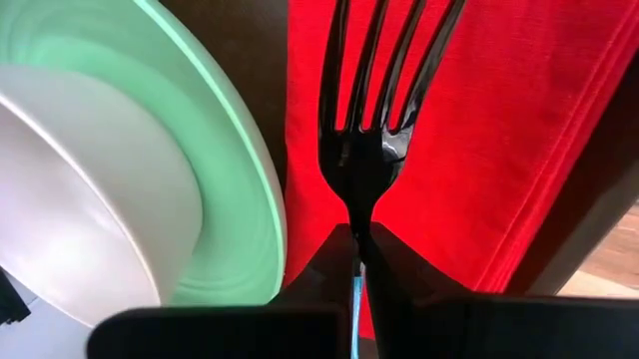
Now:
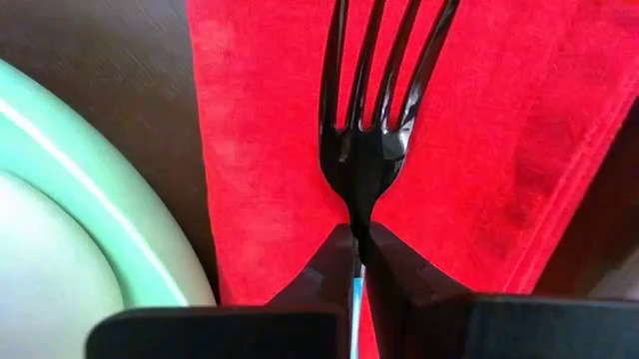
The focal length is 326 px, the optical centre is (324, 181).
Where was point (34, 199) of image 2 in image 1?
[144, 114]
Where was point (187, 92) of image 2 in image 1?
[276, 20]
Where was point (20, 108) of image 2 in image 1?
[164, 19]
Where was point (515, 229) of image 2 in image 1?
[547, 131]
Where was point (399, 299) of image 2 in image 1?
on the gripper
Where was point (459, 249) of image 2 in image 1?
[497, 152]
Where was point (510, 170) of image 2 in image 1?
[547, 74]
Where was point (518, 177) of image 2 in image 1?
[553, 80]
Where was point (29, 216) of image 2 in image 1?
[143, 125]
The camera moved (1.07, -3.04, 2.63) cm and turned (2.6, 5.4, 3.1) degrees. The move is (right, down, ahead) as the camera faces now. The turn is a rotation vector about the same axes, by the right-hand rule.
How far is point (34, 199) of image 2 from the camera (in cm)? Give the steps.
In image 1: (144, 114)
Lens distortion: small
Corrected for the turn = (144, 114) rotated by (-2.6, -5.4, -3.1) degrees = (100, 137)
Parallax in x = 100 - 34 = 66 px
Pixels from centre = 100 - 324 = -224 px
Depth = (focal length * move right - pixels from centre * move ahead) / parallax = (326 * 1.07 - (-224) * 2.63) / 66 = (348.82 - (-589.12)) / 66 = 937.94 / 66 = 14.2 cm
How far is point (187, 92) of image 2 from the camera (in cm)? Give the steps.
In image 1: (276, 20)
Lens distortion: small
Corrected for the turn = (276, 20) rotated by (-2.6, -5.4, -3.1) degrees = (237, 39)
Parallax in y = 39 - 92 = -53 px
Pixels from centre = 39 - 181 = -142 px
Depth = (focal length * move down - pixels from centre * move ahead) / parallax = (326 * (-3.04) - (-142) * 2.63) / (-53) = (-991.04 - (-373.46)) / (-53) = -617.58 / (-53) = 11.7 cm
